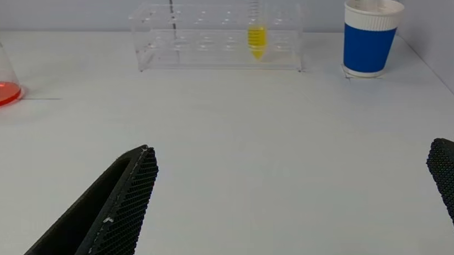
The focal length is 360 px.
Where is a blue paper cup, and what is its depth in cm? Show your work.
Location: (374, 15)
Edges: (344, 36), (392, 38)
Apparent size = √((392 - 344)² + (38 - 36)²) = 48 px
Real size ≈ 6.2 cm
Distance = focal length × real size / apparent size = 360 × 6.2 / 48 = 46.5 cm
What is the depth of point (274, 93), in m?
0.466
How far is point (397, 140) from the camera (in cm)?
38.3
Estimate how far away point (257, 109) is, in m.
0.432
